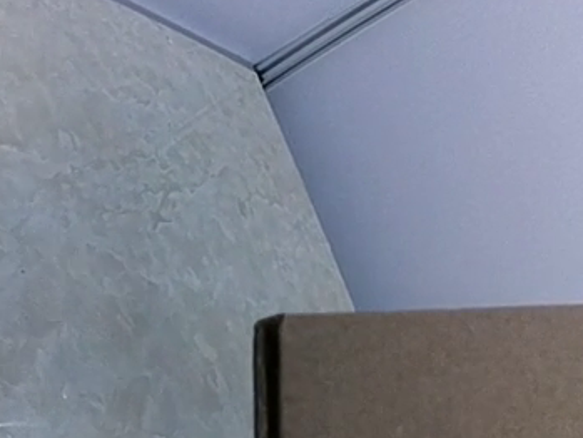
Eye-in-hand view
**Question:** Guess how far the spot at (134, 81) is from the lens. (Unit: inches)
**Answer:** Somewhere near 20.9 in.

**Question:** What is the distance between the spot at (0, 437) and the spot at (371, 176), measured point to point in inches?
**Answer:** Somewhere around 24.5 in.

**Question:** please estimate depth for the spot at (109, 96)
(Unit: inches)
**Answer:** Roughly 19.0 in.

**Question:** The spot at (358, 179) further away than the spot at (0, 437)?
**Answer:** yes

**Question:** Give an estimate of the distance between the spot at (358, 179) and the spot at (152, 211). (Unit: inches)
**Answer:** My estimate is 15.9 in.

